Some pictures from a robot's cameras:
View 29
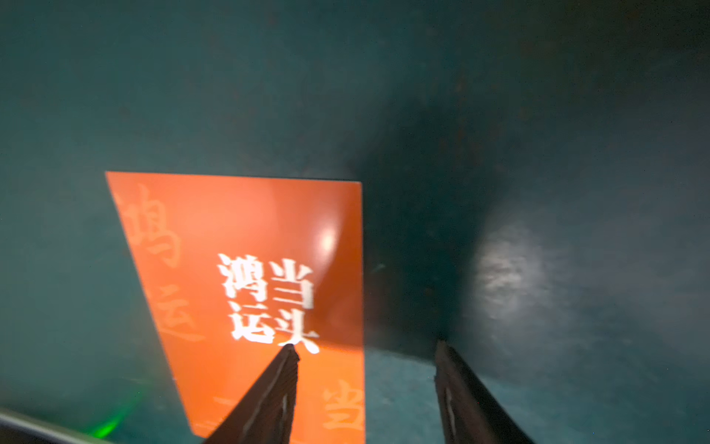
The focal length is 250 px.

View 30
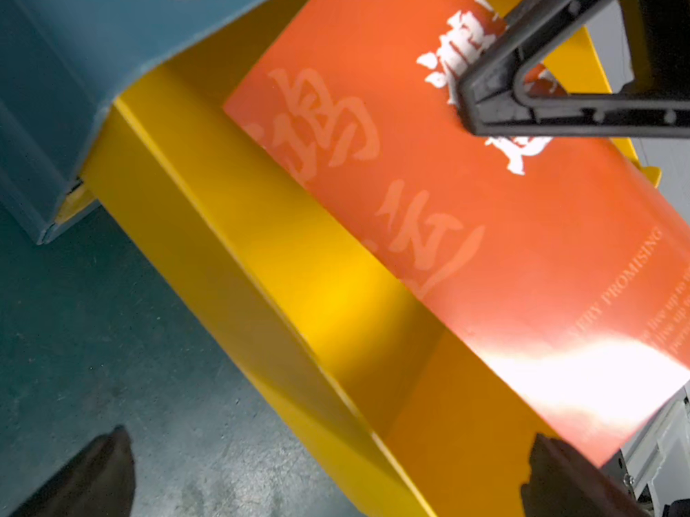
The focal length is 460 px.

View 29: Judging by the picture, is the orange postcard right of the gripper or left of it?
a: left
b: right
a
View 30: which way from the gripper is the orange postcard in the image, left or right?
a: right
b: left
a
